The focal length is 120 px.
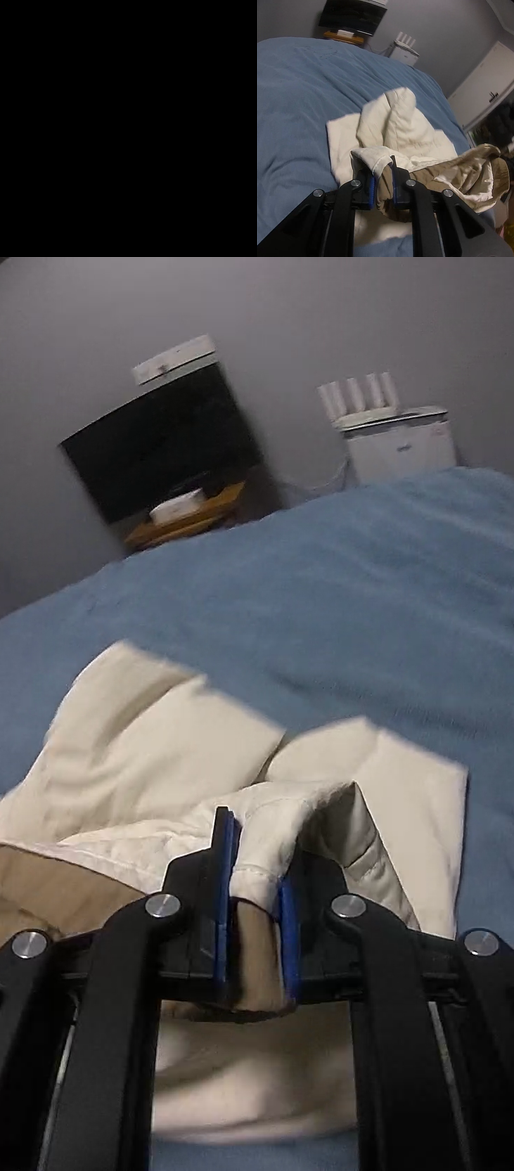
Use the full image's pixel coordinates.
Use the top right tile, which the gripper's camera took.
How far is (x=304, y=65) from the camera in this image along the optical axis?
407mm

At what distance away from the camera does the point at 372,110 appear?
14.63 inches

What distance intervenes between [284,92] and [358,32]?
4.321 feet

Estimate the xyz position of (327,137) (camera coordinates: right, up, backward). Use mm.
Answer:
(-149, -22, -288)

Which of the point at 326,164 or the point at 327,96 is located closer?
the point at 326,164

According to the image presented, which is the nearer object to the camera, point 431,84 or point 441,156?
point 441,156

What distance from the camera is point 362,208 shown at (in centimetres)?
6.0

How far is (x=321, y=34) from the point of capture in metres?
1.01

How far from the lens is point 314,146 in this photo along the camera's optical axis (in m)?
0.25

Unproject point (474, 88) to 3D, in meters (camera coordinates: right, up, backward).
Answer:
(1.694, 0.770, -1.760)

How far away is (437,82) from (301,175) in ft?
7.67

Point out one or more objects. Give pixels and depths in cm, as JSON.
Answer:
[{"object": "cream hooded jacket", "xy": [403, 128], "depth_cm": 35.4}, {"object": "blue bedspread", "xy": [284, 99], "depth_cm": 24.9}]

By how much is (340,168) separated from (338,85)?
1.105ft

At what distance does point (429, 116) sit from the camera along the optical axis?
0.59 m

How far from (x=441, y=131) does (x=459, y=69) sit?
1.98 metres

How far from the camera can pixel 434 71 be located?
5.791ft

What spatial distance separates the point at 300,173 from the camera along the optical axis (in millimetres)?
190

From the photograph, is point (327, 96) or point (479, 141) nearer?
point (327, 96)
